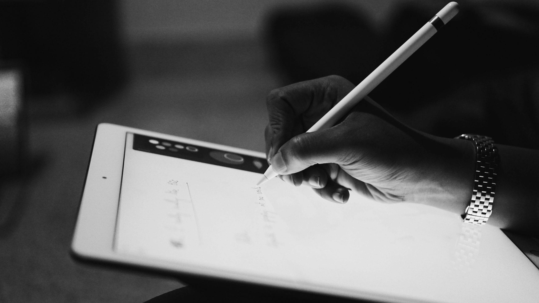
How wide must the gripper open to fit around the metal watch bracelet? Tell me briefly.
Answer:
Width-wise, the metal watch bracelet comes in at 1.3 cm.
depth of the metal watch bracelet
Tell me briefly.
Answer:
Seen from the camera, the metal watch bracelet lies at a depth of 36.0 cm.
